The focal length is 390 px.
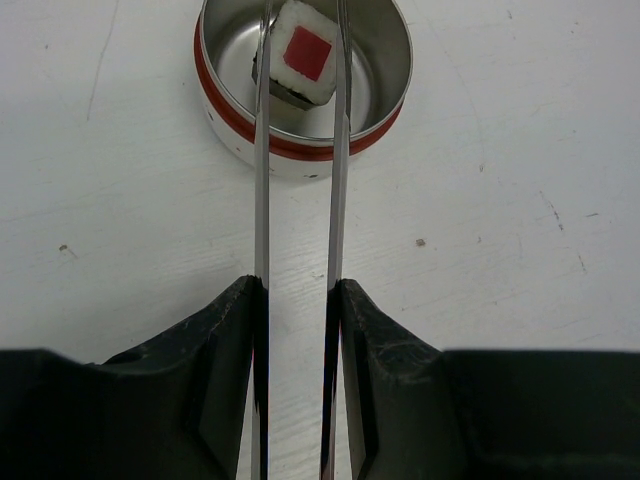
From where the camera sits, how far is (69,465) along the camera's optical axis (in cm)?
4.5

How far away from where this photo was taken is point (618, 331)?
27.8cm

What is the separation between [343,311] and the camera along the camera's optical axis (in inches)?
5.09

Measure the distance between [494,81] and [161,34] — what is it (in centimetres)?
23.3

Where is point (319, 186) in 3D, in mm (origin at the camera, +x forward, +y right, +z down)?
(245, 4, -36)

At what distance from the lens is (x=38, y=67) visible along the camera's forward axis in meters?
0.220

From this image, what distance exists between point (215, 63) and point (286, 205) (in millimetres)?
90

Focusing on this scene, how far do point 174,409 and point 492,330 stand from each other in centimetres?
23.8

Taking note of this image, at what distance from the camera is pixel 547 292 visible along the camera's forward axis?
27.0 cm

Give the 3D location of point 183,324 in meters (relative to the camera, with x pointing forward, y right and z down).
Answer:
(0.099, -0.033, 0.020)

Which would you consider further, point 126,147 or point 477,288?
point 477,288

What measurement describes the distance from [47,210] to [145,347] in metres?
0.170

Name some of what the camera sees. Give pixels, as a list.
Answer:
- red band (291, 149)

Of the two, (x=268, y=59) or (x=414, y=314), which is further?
(x=414, y=314)

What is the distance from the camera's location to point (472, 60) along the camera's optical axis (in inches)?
11.30

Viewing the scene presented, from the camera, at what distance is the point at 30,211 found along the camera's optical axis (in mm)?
208

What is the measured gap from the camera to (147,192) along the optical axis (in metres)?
0.222

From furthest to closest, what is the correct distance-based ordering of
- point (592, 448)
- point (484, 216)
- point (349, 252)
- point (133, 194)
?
point (484, 216), point (349, 252), point (133, 194), point (592, 448)
